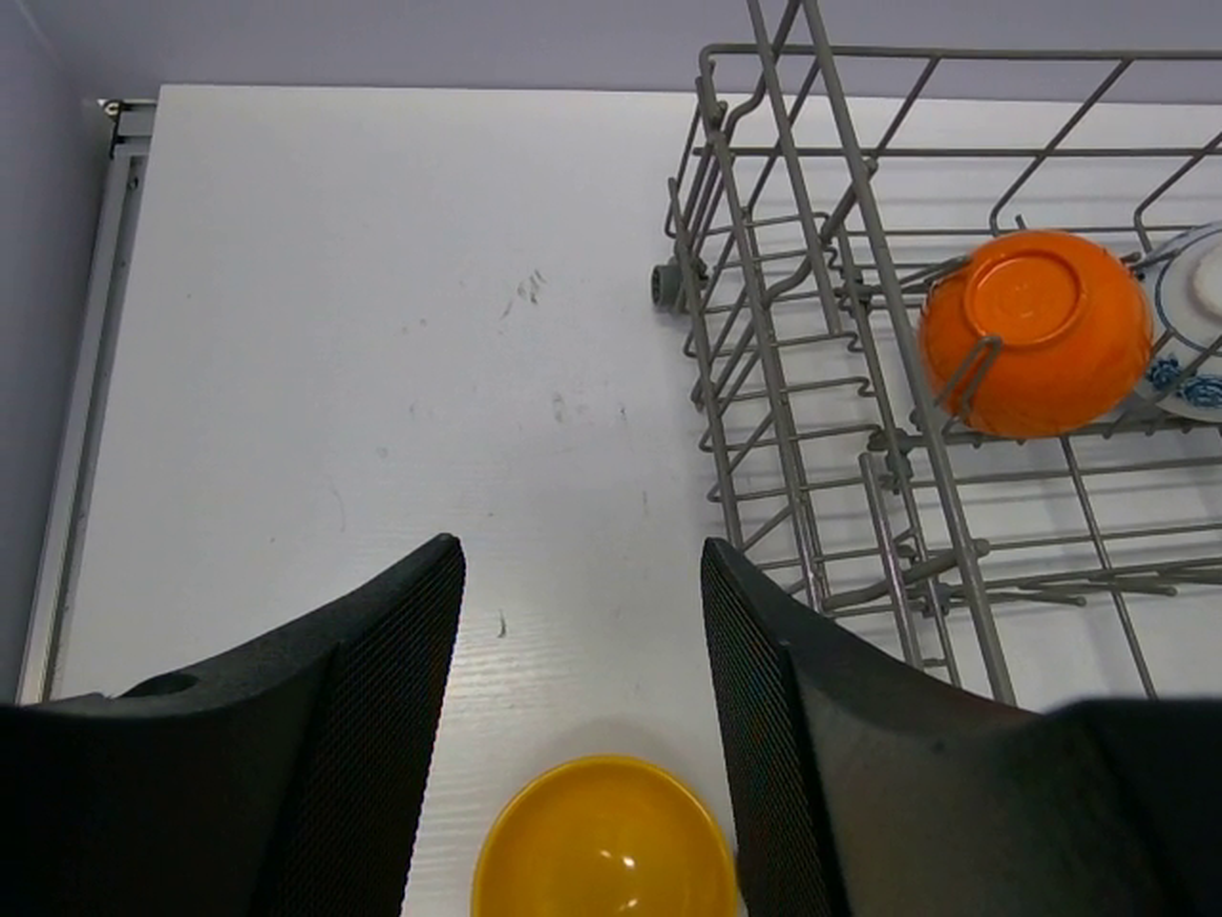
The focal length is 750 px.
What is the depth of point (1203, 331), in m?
0.386
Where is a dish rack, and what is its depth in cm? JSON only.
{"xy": [821, 392], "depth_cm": 46.1}
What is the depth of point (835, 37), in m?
0.518
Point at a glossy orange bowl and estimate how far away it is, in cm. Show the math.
Pixel: (1066, 314)
Opposite edges: (1034, 232), (1034, 436)
Size in the image = 436 - 232 = 204 px
True size ≈ 10.6 cm
Depth = focal length * true size / size in the image = 750 * 10.6 / 204 = 39.0 cm
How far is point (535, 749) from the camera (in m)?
0.379
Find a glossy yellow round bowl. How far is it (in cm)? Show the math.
Pixel: (604, 835)
Opposite edges: (487, 836), (722, 836)
Size in the image = 722 - 487 = 235 px
True size ≈ 10.3 cm
Depth = focal length * true size / size in the image = 750 * 10.3 / 235 = 32.9 cm
